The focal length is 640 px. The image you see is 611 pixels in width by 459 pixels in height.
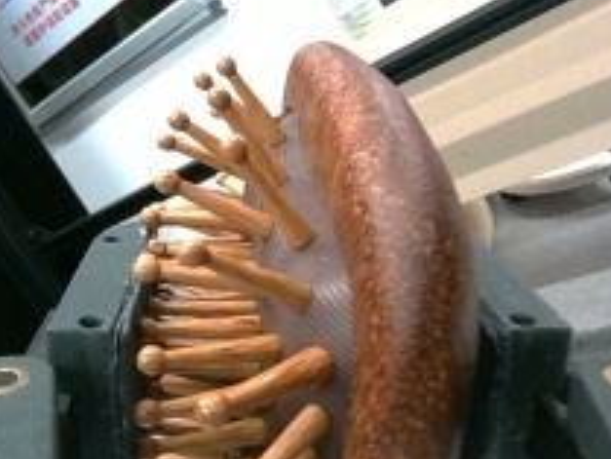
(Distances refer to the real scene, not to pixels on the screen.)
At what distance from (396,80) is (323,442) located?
91.2 centimetres

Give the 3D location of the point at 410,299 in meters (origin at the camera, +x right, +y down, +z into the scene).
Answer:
(0.011, 0.007, 0.069)

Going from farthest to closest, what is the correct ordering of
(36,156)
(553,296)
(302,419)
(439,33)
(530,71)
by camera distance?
(553,296), (36,156), (530,71), (439,33), (302,419)

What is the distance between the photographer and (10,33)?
1415mm

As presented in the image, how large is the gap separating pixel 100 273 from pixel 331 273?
3.5 centimetres

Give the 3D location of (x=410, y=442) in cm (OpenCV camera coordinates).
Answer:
(1.1, 2.2, 6.8)

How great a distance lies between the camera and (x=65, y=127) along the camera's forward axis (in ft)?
4.982

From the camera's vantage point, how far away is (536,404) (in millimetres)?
86

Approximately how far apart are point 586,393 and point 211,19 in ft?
4.308

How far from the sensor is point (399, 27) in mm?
1140

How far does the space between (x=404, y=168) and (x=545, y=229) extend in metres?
1.792

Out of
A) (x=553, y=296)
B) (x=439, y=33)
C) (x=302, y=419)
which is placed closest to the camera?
(x=302, y=419)

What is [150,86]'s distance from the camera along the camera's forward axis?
1.397 m

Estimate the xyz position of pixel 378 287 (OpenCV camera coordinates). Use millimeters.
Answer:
(8, 6, 71)

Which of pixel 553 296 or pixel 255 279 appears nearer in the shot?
pixel 255 279

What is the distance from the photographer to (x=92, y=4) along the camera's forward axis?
1335mm

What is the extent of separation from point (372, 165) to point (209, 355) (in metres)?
0.034

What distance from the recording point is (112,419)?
80mm

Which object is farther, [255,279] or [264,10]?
[264,10]

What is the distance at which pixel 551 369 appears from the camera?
0.281 ft

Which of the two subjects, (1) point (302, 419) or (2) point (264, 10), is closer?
(1) point (302, 419)

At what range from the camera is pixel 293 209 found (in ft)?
0.308
